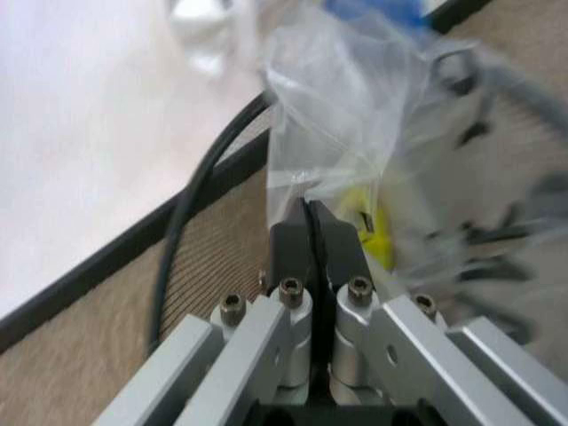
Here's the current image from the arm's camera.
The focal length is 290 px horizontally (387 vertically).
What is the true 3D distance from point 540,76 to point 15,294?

Close to 83.0 centimetres.

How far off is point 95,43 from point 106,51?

1.0 centimetres

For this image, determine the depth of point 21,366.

45.1 centimetres or so.

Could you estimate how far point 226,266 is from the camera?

Roughly 43.3 centimetres from the viewpoint.

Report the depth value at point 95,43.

Around 27.3 centimetres.

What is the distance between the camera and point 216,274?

Depth: 43.2 centimetres.

